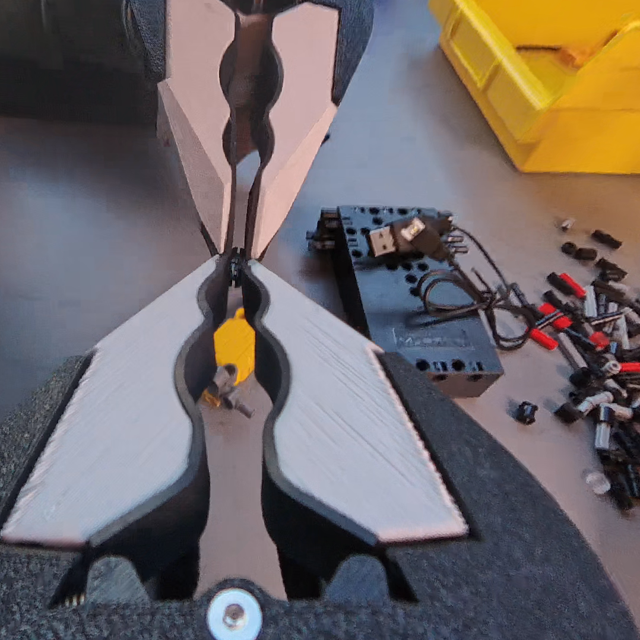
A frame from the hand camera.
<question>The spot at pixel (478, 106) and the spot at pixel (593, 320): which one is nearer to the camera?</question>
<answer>spot at pixel (593, 320)</answer>
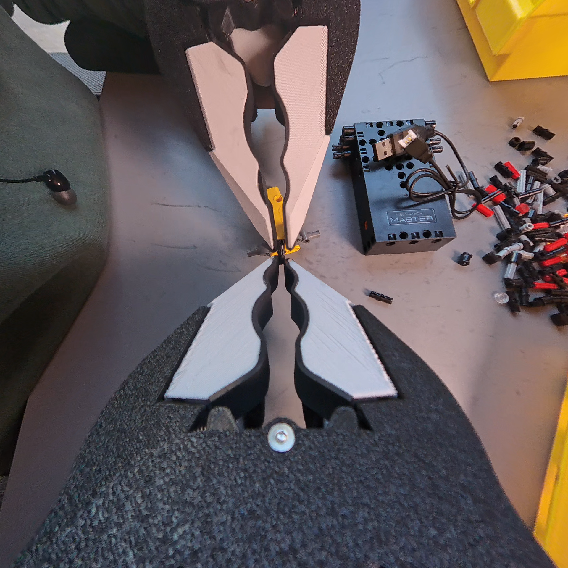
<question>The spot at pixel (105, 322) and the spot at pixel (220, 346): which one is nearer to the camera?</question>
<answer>spot at pixel (220, 346)</answer>
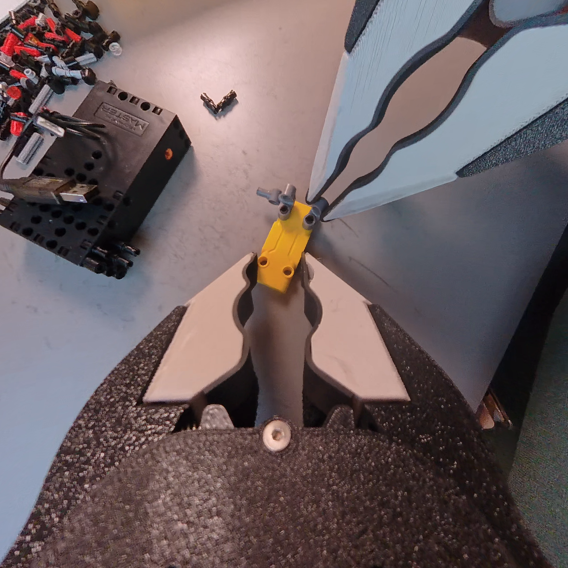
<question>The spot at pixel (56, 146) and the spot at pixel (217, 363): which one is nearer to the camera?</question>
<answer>spot at pixel (217, 363)</answer>
